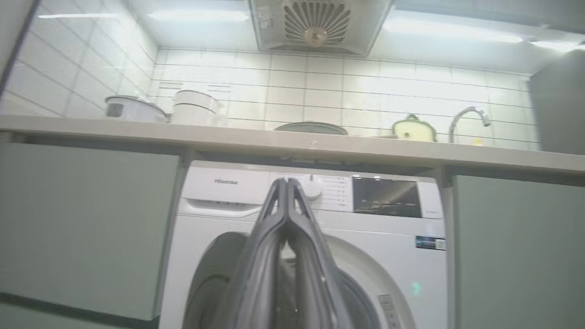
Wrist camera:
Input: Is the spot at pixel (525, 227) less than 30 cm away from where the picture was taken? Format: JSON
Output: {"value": false}
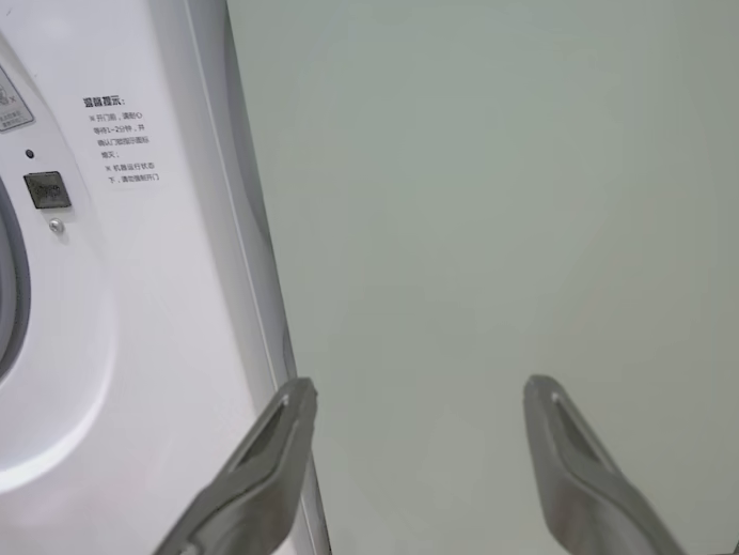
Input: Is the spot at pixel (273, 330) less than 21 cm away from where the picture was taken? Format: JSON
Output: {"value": false}
